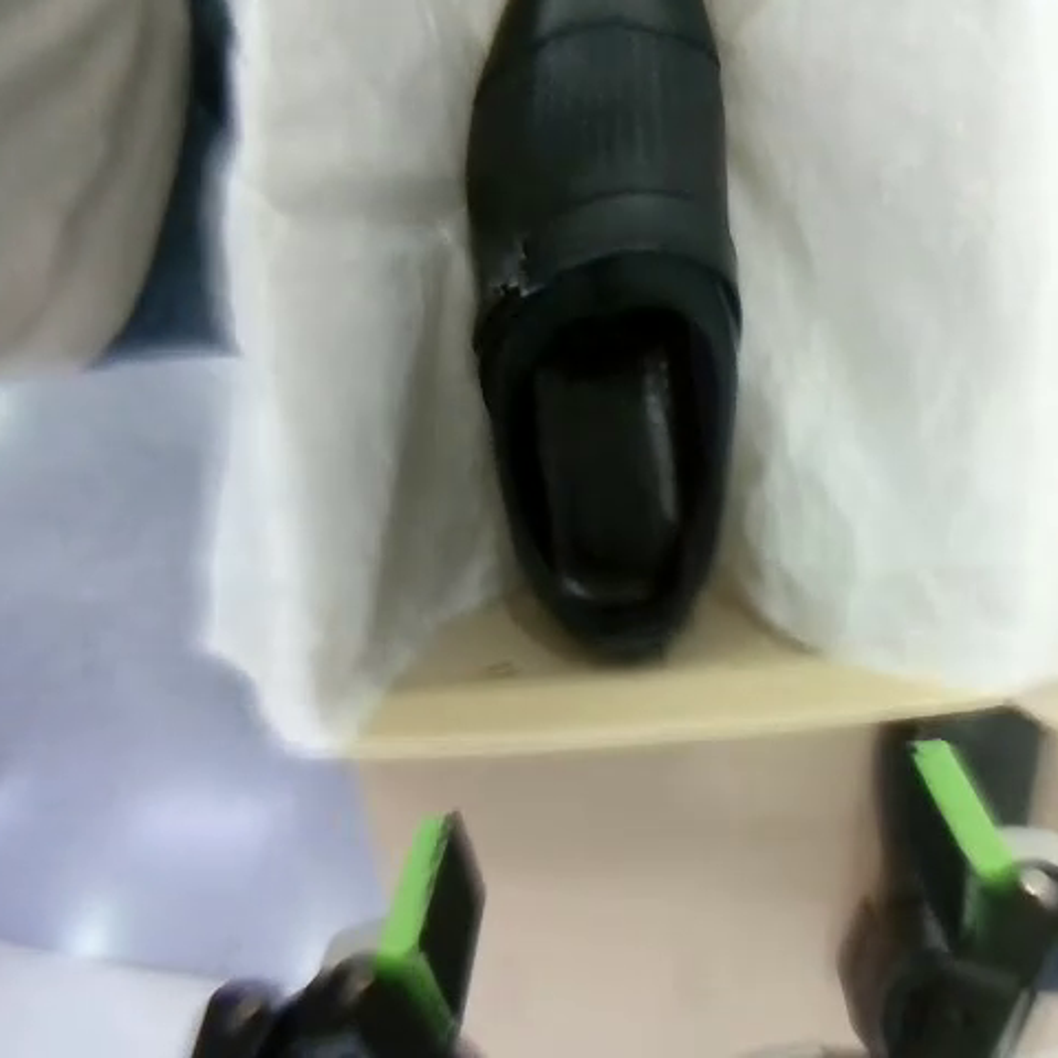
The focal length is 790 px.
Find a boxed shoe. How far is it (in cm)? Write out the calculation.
Pixel: (607, 331)
Edges: (474, 336), (738, 324)
Apparent size = √((738 - 474)² + (336 - 324)²) = 264 px
Real size ≈ 7.5 cm
Distance from the camera = focal length · real size / apparent size = 790 · 7.5 / 264 = 22.4 cm
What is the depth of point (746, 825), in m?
0.379
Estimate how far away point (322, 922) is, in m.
1.405
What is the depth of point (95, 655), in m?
1.194
